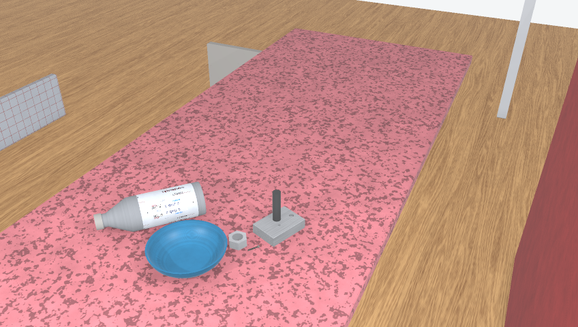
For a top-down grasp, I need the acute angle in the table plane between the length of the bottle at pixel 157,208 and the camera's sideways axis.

23°.

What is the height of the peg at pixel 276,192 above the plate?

6 cm.

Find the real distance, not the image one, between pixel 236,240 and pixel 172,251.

12 cm.

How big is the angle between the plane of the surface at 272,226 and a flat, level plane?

0°.

